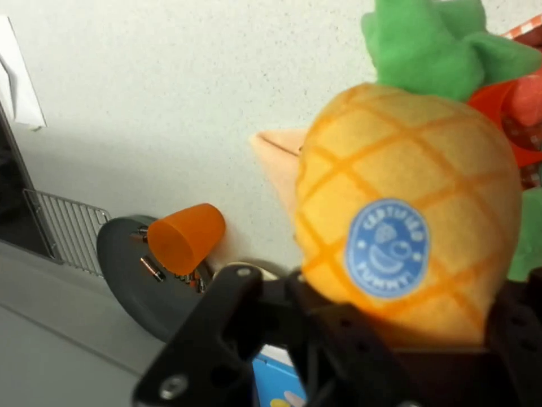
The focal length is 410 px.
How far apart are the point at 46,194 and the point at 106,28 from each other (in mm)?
400

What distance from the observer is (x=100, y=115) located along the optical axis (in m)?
0.616

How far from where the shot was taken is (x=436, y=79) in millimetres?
123

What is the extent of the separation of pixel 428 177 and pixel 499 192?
0.065 feet

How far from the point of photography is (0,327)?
32.84 inches

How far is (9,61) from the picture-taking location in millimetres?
673

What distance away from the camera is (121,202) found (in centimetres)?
68.7

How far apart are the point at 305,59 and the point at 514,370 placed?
37.3 centimetres

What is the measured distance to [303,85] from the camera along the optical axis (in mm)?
421

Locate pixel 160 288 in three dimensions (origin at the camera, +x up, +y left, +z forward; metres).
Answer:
(-0.143, 0.184, 0.712)

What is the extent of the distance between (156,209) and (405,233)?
582mm

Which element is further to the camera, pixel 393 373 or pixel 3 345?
pixel 3 345

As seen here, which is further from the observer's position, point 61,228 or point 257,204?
point 61,228

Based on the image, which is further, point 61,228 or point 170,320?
point 61,228

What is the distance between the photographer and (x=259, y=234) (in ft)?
1.813

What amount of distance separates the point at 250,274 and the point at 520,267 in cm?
23.7

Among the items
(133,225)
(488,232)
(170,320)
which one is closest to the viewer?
(488,232)

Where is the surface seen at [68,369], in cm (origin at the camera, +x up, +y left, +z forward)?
(-28.2, 34.2, 73.4)

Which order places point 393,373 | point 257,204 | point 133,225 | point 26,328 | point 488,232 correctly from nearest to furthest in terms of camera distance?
point 393,373, point 488,232, point 257,204, point 133,225, point 26,328

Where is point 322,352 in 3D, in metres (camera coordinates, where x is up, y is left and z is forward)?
(-0.036, -0.012, 0.098)

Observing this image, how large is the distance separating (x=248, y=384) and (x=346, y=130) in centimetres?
6.9

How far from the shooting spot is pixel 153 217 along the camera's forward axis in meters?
0.660

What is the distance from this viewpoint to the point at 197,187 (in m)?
0.576
